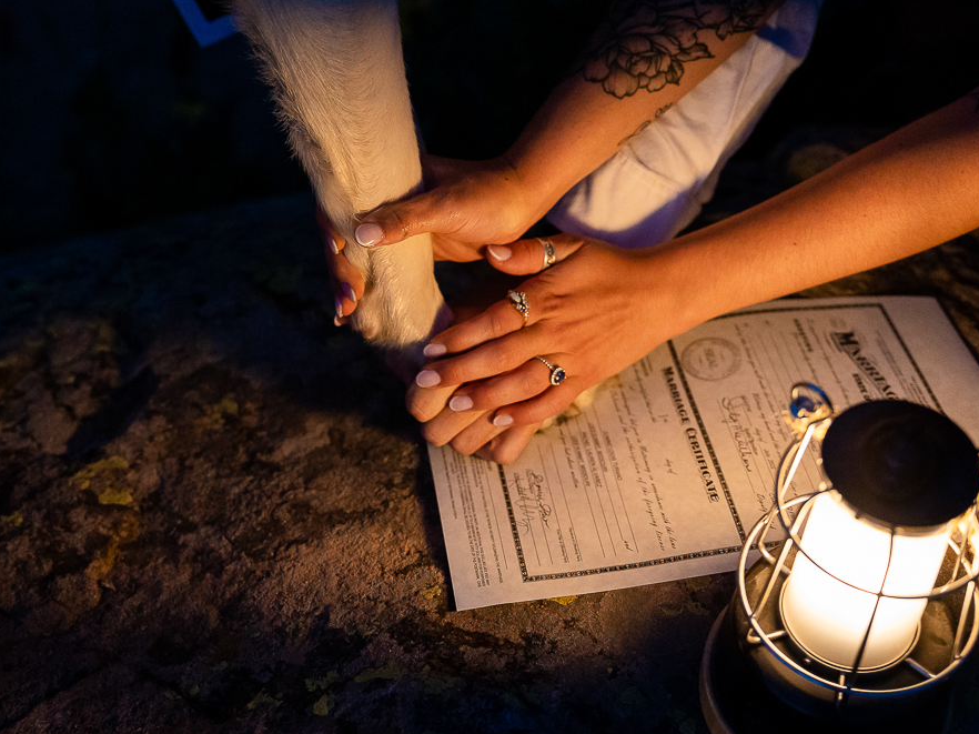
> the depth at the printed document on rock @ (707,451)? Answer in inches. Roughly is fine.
The camera is 21 in from the printed document on rock @ (707,451).
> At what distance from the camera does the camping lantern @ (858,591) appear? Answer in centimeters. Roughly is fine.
I'd say 39 cm.
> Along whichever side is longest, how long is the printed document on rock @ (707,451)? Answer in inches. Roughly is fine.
I'd put the printed document on rock @ (707,451) at 11 in.
